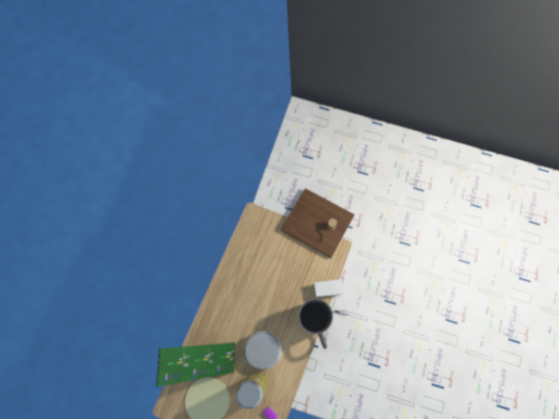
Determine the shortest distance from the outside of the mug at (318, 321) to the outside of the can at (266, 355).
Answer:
Around 6.2 centimetres
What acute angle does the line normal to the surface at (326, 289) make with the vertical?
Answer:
Around 0°
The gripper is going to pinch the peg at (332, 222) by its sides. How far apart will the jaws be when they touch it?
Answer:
Around 2.0 centimetres
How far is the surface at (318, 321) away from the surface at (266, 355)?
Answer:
Around 14.8 centimetres
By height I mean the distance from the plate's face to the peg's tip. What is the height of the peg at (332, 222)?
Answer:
Around 3.8 centimetres
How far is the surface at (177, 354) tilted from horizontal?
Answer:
Around 63°
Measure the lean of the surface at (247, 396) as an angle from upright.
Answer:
Around 90°
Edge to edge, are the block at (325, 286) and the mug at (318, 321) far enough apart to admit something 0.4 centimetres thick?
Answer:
Yes
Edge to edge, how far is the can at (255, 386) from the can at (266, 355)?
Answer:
Around 1.0 centimetres
